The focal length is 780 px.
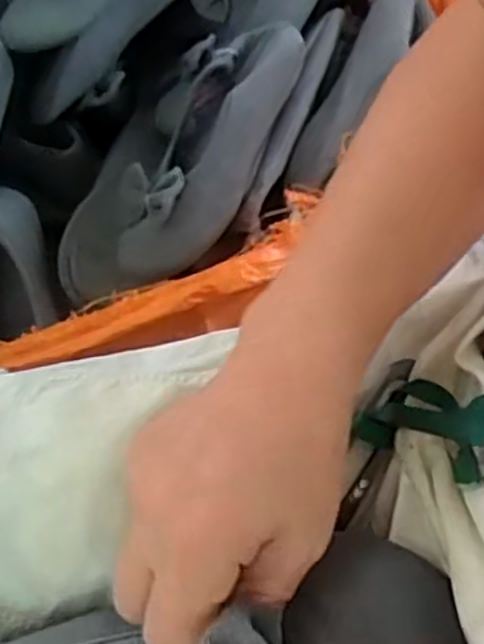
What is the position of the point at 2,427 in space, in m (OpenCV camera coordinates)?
(-0.110, 0.048, 0.346)

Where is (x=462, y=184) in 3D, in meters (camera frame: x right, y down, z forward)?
(0.091, -0.057, 0.337)

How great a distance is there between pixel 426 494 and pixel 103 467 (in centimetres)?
13.5

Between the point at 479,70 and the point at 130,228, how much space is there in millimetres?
359

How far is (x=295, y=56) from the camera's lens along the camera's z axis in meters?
0.657

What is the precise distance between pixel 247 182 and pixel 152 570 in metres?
0.414

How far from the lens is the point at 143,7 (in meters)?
0.683

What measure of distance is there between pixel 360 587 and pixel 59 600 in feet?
0.405

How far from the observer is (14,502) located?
1.060 ft

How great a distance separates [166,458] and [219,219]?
36.9cm

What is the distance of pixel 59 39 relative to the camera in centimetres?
64.4

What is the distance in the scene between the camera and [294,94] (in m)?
0.653

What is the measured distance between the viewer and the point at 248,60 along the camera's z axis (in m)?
0.657

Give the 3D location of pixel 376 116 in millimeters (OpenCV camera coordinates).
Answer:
(59, -91, 352)

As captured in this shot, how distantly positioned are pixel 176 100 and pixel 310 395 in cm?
47.6

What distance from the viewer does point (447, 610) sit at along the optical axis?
0.307 metres

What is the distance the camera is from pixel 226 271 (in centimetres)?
56.2

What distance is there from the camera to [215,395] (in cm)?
29.6
